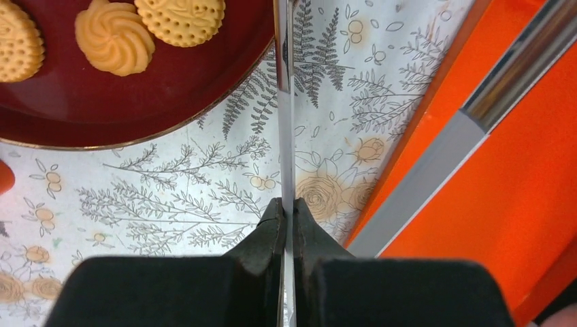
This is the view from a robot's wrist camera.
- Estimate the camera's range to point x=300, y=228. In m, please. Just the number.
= 0.100
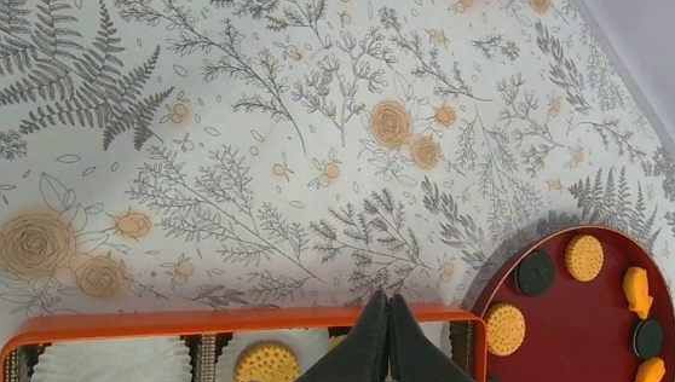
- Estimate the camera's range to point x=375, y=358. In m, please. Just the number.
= 0.094
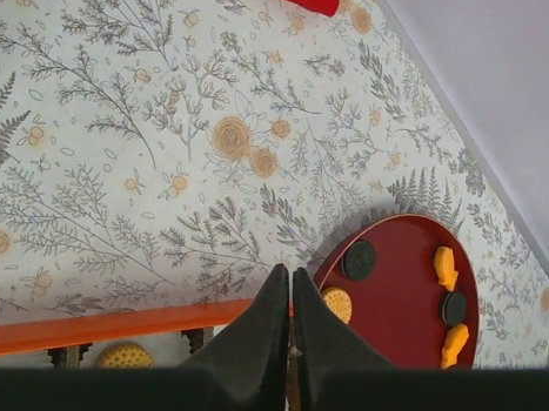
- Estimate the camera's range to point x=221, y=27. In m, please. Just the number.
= 0.456
